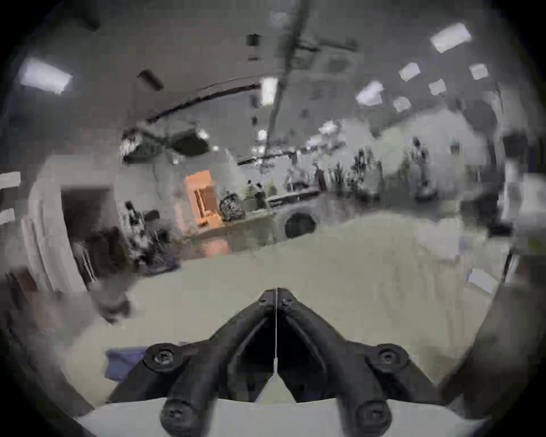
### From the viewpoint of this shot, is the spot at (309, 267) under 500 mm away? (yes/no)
No.

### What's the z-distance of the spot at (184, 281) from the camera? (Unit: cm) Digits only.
71.4

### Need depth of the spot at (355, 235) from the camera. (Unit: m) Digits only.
1.004

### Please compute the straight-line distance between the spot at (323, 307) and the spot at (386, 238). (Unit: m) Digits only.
0.679

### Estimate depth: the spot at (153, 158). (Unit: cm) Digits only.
496.9

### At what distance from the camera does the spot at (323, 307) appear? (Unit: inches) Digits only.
17.9

